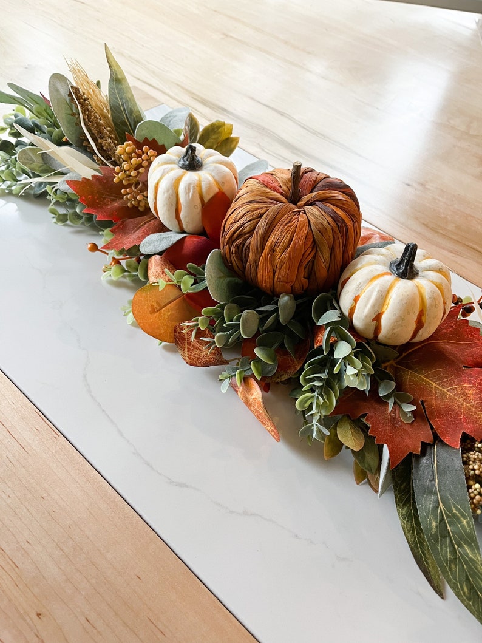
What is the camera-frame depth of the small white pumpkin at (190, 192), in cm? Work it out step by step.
Edge pixels: (192, 143), (192, 234)
True span across the line of sight ≈ 9.3 cm
Apparent span = 234 - 143 = 91 px
Focal length ≈ 590 px
Distance from the camera = focal length · true span / apparent span = 590 · 9.3 / 91 = 60.3 cm
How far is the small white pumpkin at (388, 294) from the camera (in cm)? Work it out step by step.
Edge pixels: (337, 294), (452, 294)
True span across the line of sight ≈ 9.8 cm
Apparent span = 452 - 337 = 115 px
Distance from the camera = focal length · true span / apparent span = 590 · 9.8 / 115 = 50.3 cm
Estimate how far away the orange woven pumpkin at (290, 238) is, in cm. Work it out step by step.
Edge pixels: (220, 231), (361, 231)
True span across the line of sight ≈ 12.5 cm
Apparent span = 361 - 220 = 141 px
Distance from the camera = focal length · true span / apparent span = 590 · 12.5 / 141 = 52.3 cm
